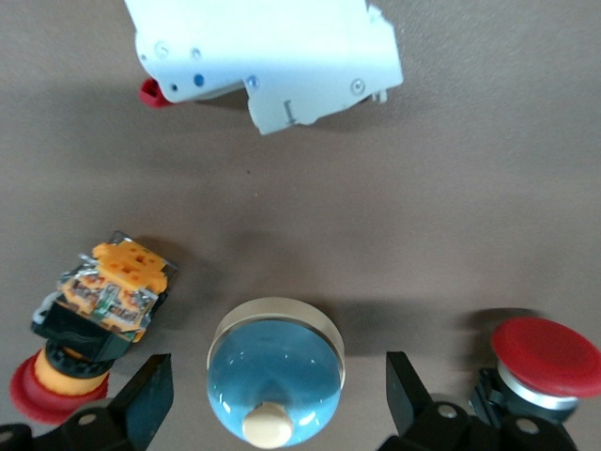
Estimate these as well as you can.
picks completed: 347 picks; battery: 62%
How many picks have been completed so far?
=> 347 picks
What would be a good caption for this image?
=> A gripper's view of electrical parts and a round blue object on a grey surface.
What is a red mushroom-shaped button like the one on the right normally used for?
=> Stopping a machine in an emergency
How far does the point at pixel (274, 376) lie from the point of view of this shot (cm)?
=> 14.0 cm.
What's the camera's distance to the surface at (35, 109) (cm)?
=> 13.9 cm.
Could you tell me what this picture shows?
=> Seen from above, a grey surface holds a white device with a small red part, two red mushroom-shaped buttons, one with a yellow collar and an orange and clear block attached, and a round blue translucent object with a cream rim and knob, with black gripper fingers at the bottom edge.
